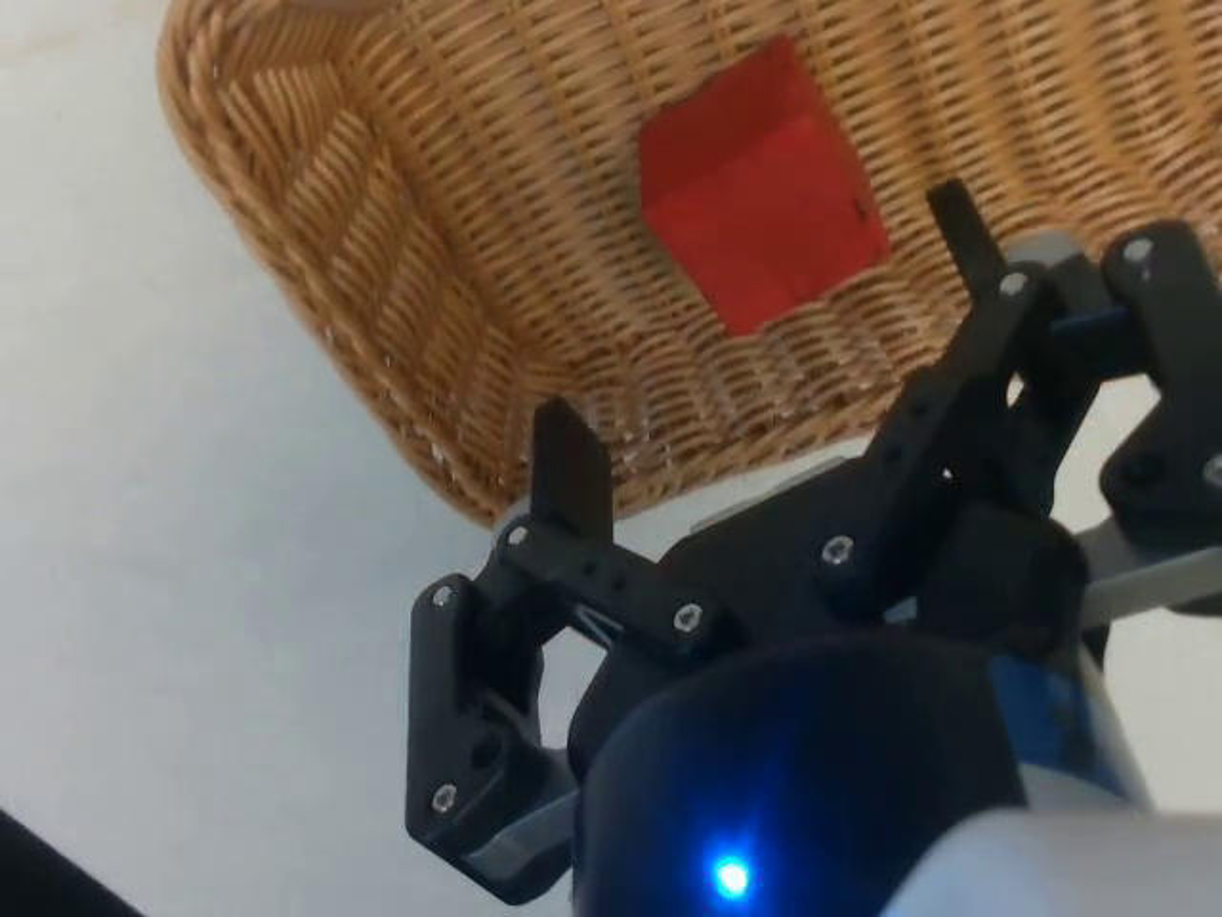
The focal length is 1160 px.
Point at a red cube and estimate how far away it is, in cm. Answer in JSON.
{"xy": [760, 186], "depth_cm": 30.6}
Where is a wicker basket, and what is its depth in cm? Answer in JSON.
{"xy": [384, 287], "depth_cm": 34.8}
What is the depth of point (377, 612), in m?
0.500
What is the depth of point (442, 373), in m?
0.365
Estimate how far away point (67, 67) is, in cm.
34.7
